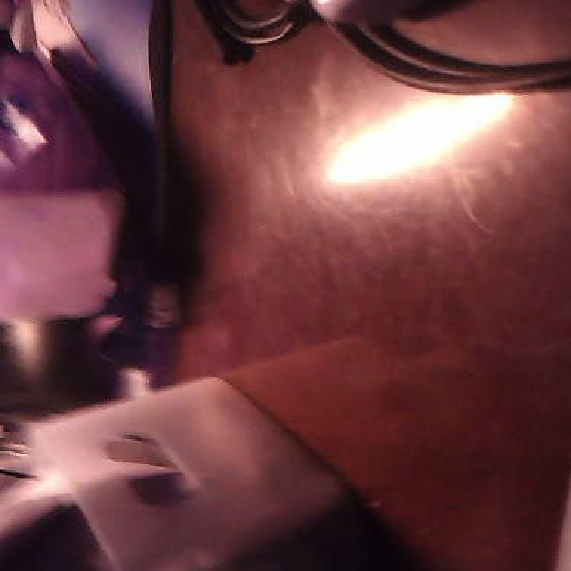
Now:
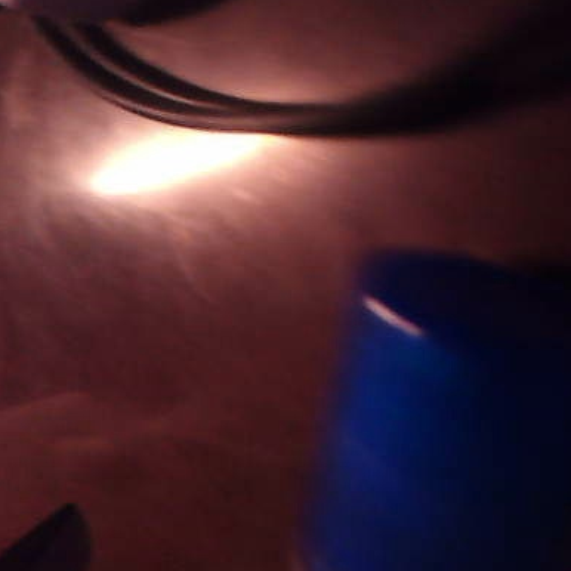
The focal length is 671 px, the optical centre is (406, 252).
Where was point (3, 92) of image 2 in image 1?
[314, 89]
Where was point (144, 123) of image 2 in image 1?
[431, 97]
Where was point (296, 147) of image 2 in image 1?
[557, 98]
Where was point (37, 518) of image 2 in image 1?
[353, 418]
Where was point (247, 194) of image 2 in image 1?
[518, 142]
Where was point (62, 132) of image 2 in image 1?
[362, 114]
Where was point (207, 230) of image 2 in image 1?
[484, 176]
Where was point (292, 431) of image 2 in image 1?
[563, 331]
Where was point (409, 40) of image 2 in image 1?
out of view
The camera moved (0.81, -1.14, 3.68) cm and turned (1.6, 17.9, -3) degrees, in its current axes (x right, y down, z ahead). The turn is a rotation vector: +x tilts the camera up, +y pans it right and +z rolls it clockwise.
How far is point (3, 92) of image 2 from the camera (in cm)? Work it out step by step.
Same point in image 1: (314, 89)
Lens distortion: small
Corrected for the turn = (314, 89) rotated by (-1.6, -17.9, 3) degrees = (94, 83)
Disparity in x = 94 - 3 = 91 px
Pixels from centre = 94 - 406 = -312 px
Depth = (focal length * move right - pixels from centre * move ahead) / disparity = (671 * 0.81 - (-312) * 3.68) / 91 = (543.51 - (-1148.16)) / 91 = 1691.67 / 91 = 18.6 cm
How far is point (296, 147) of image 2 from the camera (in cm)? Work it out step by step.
Same point in image 1: (557, 98)
Lens distortion: small
Corrected for the turn = (557, 98) rotated by (-1.6, -17.9, 3) degrees = (352, 123)
Disparity in x = 352 - 296 = 56 px
Pixels from centre = 352 - 406 = -54 px
Depth = (focal length * move right - pixels from centre * move ahead) / disparity = (671 * 0.81 - (-54) * 3.68) / 56 = (543.51 - (-198.72)) / 56 = 742.23 / 56 = 13.3 cm
